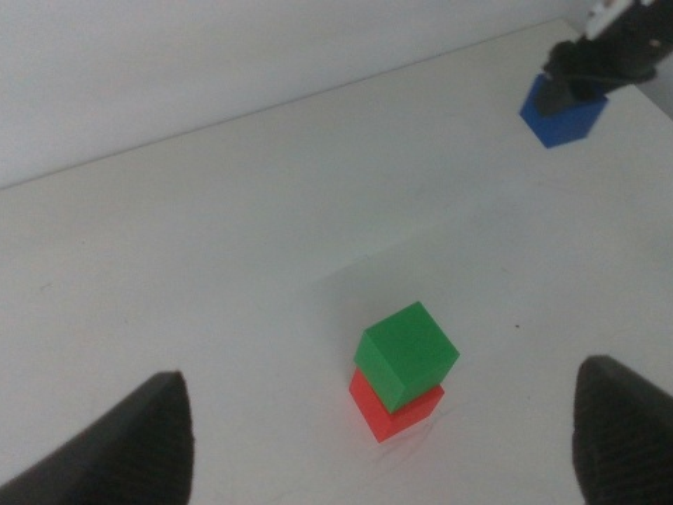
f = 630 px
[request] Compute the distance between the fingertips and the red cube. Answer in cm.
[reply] 34.2 cm
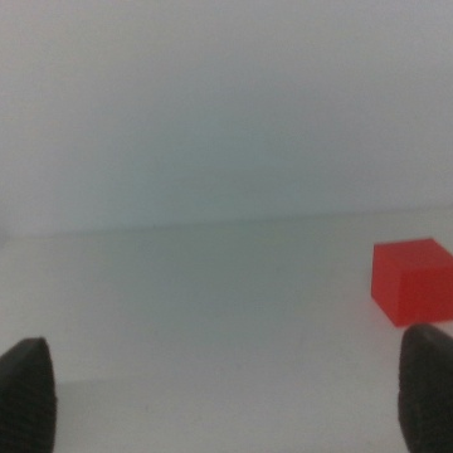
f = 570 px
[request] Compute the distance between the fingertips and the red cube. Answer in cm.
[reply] 35.3 cm
